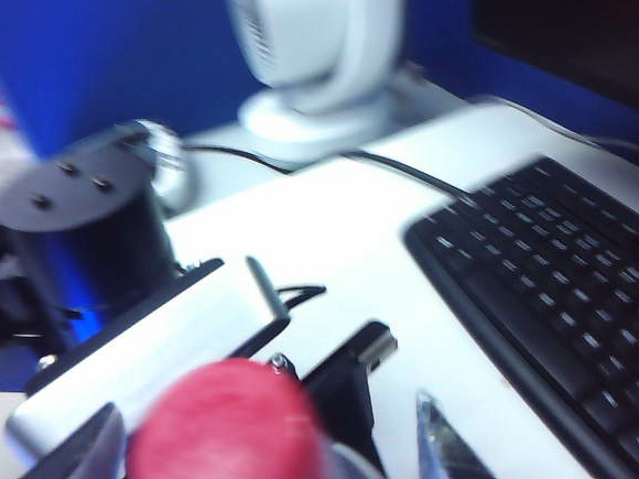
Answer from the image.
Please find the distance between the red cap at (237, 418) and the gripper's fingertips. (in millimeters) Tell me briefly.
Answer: I estimate 11 mm.
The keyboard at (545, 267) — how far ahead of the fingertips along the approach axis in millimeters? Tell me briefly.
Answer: 228 mm ahead.
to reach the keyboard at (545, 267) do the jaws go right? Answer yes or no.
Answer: yes
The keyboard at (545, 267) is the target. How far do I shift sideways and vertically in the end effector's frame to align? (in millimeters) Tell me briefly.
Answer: Move 169 mm to the right and 139 mm down.
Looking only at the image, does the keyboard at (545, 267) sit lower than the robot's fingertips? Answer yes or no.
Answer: No.
